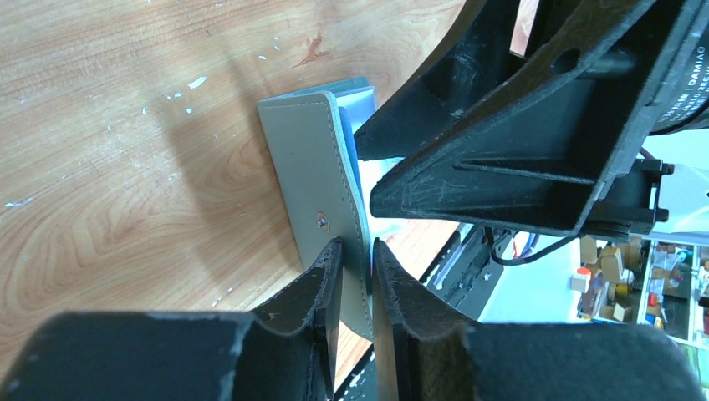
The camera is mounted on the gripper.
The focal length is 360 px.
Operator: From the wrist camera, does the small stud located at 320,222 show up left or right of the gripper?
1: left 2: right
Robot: 1
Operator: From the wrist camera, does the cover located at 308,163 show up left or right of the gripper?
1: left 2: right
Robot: 1
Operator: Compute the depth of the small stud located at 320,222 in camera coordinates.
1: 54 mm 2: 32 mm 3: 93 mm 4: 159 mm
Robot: 4
